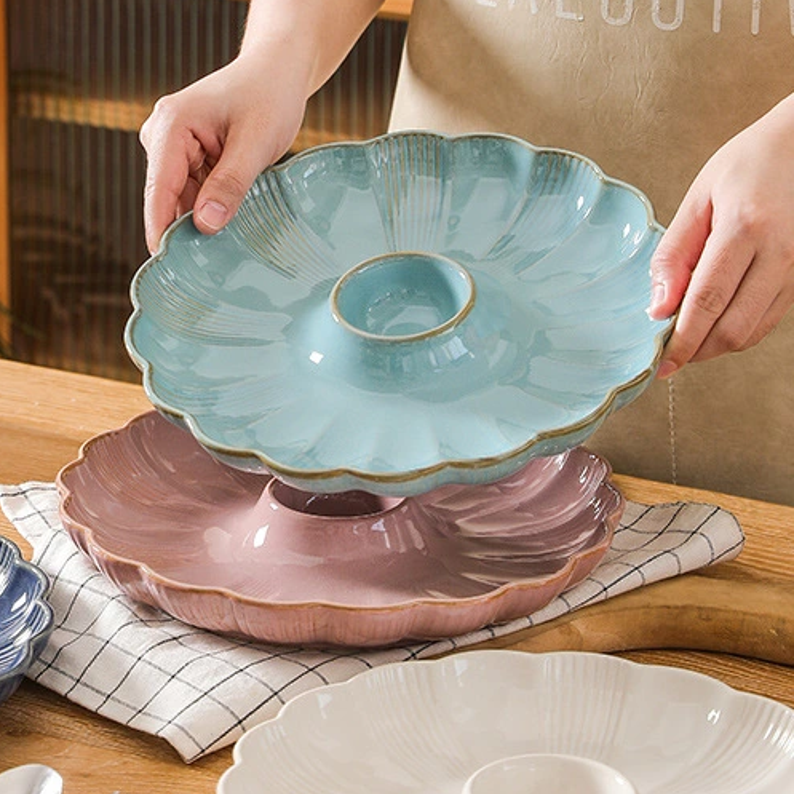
the pink petal plate at (331, 542) longest dimension: 24 centimeters
the light blue petal plate at (403, 315) actual length: 23 centimeters
the light blue petal plate at (403, 315) depth (from camera): 128 centimeters
the white checkered napkin camera depth: 121 centimeters
